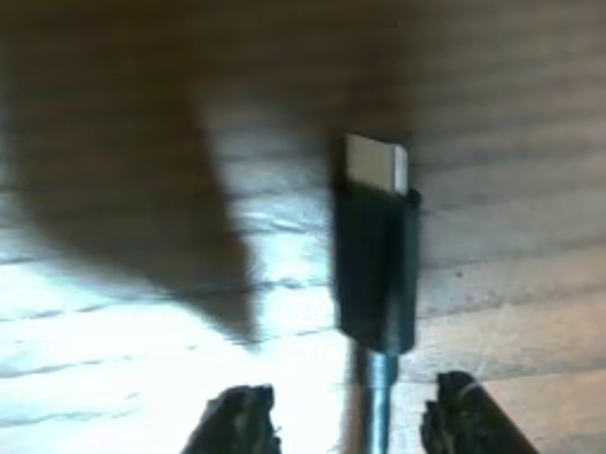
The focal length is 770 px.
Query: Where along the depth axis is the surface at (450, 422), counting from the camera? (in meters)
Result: 0.080 m
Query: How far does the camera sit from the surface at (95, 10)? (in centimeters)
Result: 8.8 cm
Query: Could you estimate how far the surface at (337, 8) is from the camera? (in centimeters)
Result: 9.1 cm
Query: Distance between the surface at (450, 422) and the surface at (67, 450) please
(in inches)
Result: 2.5 in
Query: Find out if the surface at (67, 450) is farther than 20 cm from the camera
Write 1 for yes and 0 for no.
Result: 0
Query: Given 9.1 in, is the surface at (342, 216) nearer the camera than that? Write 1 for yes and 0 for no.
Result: 1
